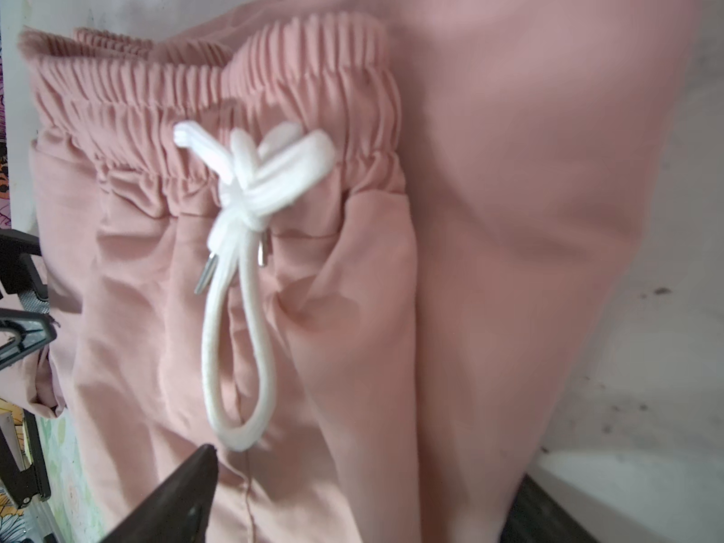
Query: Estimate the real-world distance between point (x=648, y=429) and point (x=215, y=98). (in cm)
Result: 13.8 cm
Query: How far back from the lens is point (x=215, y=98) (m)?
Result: 0.081 m
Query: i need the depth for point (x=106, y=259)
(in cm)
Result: 10.2 cm
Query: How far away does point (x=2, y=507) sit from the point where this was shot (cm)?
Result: 52.9 cm
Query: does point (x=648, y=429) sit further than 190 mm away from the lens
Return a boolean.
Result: False
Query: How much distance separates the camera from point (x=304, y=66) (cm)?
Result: 6.7 cm
